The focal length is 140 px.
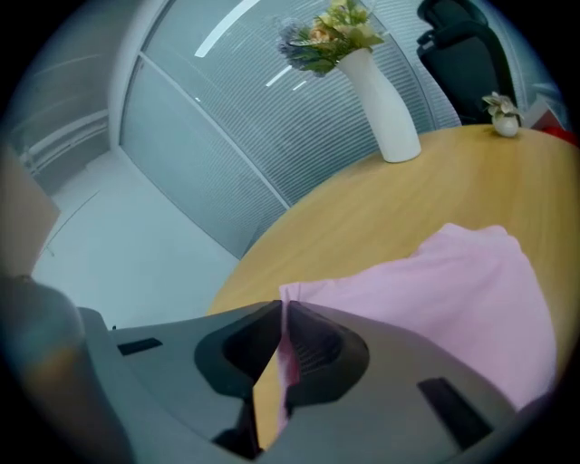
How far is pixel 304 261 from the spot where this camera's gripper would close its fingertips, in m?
0.120

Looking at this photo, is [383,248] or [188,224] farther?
[188,224]

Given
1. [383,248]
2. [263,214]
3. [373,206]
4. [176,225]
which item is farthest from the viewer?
[176,225]

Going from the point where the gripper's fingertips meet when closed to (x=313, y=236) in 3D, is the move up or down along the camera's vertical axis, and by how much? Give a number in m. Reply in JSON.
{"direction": "up", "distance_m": 0.051}

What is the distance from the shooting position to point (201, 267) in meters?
1.383

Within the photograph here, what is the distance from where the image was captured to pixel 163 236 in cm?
115.4

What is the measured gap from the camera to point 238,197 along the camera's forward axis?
1041 mm

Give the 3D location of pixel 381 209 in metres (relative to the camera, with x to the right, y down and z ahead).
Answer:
(0.148, -0.039, 0.184)

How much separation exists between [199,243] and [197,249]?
80 mm

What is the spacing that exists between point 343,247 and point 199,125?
3.629 feet

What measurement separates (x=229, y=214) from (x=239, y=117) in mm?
795

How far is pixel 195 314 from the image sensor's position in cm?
121.5

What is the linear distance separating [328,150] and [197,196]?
1161 mm

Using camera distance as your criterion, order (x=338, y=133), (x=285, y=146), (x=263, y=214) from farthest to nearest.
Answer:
(x=263, y=214) > (x=285, y=146) > (x=338, y=133)

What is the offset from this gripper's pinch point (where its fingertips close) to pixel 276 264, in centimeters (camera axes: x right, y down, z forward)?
(-1.2, 0.4, 15.5)

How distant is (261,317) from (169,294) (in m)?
1.634

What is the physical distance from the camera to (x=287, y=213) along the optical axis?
1.340 feet

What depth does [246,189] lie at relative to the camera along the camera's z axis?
3.220 ft

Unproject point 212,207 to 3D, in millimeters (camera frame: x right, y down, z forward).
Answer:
(-692, -261, 1175)

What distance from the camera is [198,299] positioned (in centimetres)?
128.3

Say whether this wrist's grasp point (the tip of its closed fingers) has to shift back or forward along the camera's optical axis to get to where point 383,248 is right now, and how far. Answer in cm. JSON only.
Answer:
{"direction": "forward", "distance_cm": 3.7}

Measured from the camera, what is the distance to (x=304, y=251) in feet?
0.774

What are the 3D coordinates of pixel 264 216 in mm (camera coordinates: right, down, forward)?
(-187, -158, 1129)

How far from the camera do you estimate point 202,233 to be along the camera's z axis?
1.473 m

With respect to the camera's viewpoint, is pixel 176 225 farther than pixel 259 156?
Yes

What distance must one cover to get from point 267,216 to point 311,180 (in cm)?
46.7

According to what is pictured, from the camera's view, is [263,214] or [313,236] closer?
[313,236]
